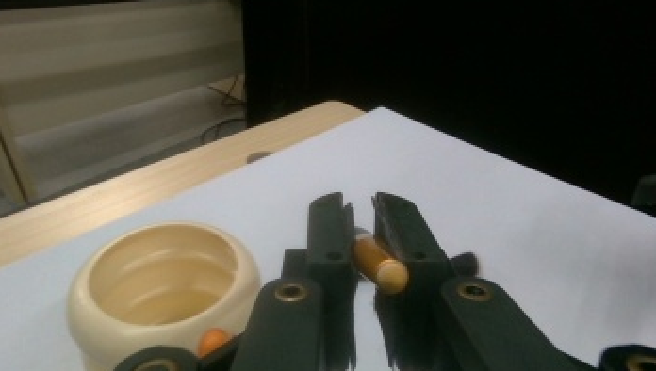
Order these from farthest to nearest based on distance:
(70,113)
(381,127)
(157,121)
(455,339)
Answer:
(157,121)
(70,113)
(381,127)
(455,339)

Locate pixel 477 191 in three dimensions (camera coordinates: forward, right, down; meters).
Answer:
(0.515, 0.188, 0.007)

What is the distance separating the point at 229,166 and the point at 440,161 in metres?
0.29

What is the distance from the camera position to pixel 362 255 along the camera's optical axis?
0.290 ft

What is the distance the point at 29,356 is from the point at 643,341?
478mm

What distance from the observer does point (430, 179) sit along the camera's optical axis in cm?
52.3

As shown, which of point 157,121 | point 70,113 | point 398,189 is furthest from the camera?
point 157,121

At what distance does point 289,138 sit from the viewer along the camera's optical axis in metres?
0.62

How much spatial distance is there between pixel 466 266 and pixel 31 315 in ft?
1.18

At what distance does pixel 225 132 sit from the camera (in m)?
1.94

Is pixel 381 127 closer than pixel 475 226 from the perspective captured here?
No

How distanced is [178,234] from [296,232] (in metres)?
0.17

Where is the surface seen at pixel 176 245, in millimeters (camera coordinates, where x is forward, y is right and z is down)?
(262, -98, 39)

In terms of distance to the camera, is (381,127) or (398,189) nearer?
(398,189)

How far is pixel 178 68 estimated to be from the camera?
5.356 ft

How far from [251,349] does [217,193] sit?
408mm

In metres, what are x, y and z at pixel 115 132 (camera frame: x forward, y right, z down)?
(1.652, -0.864, -0.215)

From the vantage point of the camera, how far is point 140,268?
257 millimetres

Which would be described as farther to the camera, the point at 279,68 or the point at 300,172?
the point at 279,68

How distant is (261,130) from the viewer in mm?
628

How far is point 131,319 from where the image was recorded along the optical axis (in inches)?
10.50

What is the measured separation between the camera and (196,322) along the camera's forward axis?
196mm

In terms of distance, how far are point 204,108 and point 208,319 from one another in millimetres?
1923
